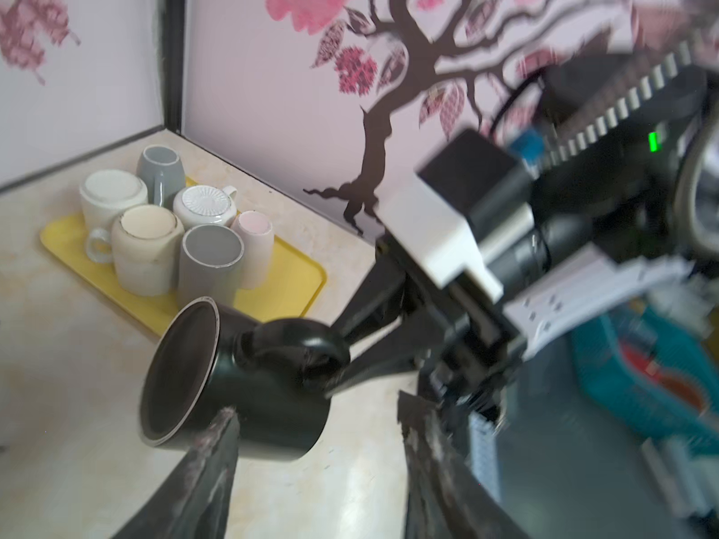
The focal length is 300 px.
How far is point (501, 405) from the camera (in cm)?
50.7
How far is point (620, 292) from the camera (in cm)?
32.3
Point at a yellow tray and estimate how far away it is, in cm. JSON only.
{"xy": [283, 298], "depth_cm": 50.9}
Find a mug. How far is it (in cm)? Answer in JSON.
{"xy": [146, 234], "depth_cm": 38.1}
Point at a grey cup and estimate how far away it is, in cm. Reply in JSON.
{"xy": [211, 245], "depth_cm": 38.0}
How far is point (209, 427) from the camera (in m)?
0.08
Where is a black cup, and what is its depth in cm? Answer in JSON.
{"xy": [227, 360], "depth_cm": 15.6}
